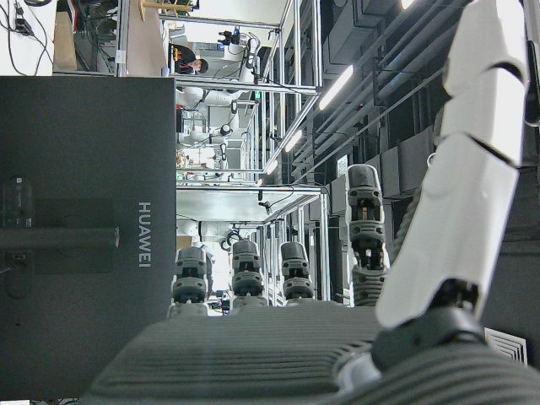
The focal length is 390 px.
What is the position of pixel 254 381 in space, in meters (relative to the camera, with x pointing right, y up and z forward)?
(-0.003, -0.034, 0.075)

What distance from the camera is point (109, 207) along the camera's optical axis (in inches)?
25.55

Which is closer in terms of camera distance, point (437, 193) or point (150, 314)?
point (437, 193)

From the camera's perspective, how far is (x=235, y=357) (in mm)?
83

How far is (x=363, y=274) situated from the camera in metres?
0.189

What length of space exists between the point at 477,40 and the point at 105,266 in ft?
2.123

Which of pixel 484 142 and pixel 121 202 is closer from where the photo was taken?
pixel 484 142

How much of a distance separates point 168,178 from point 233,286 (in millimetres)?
473

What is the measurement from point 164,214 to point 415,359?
630mm

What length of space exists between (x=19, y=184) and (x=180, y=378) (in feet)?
2.221

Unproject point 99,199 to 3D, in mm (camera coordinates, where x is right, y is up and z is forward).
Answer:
(-284, 9, 647)

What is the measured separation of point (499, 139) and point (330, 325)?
0.184ft

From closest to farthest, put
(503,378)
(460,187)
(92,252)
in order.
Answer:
(503,378), (460,187), (92,252)

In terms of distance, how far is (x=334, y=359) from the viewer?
8.0 cm

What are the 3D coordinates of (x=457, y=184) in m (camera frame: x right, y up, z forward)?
(0.039, 0.004, 0.082)

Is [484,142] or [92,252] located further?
[92,252]

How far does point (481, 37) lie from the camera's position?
11.5 cm

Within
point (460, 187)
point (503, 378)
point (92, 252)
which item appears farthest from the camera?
point (92, 252)

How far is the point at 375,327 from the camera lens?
0.097 metres

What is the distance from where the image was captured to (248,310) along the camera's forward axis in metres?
0.112

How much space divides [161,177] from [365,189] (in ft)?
1.684

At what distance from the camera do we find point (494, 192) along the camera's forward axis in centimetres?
8.0

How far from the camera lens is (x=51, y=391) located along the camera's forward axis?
0.638m
